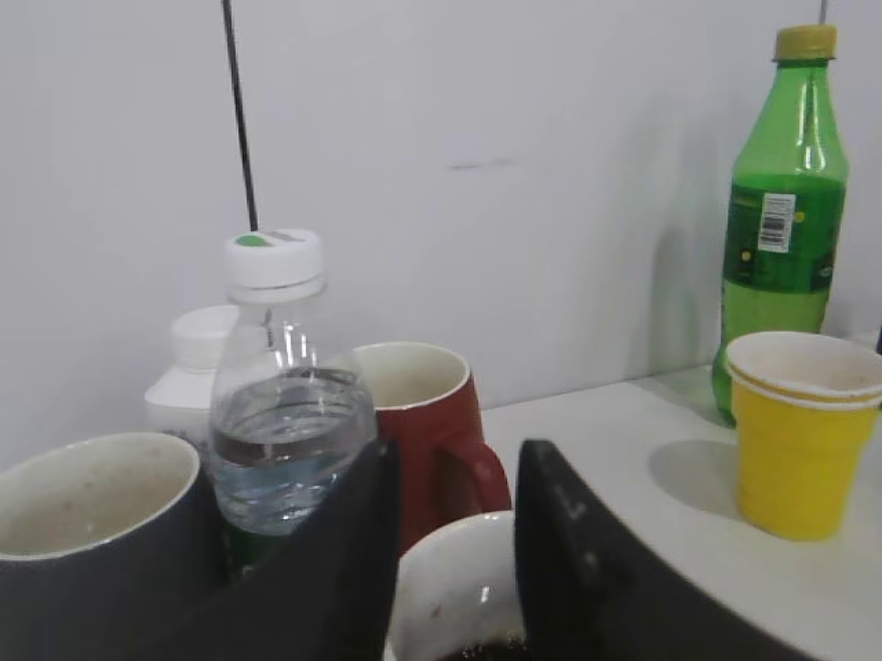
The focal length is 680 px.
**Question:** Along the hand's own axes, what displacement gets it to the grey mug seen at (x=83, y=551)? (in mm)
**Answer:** 115mm left / 71mm down / 72mm forward

